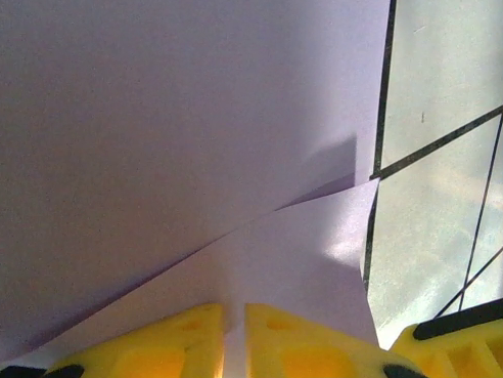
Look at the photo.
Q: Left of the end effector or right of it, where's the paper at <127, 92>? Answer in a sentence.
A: With the gripper as reference, the paper at <127, 92> sits to the left.
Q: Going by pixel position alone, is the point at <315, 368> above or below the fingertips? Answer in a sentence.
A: In the shot, the point at <315, 368> is below the fingertips.
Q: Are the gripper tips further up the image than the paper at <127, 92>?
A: No.
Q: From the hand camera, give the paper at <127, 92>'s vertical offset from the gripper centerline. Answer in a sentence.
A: Viewed through the wrist-mounted camera, the paper at <127, 92> is displaced vertically from the gripper's boresight by 5.5 centimetres up.
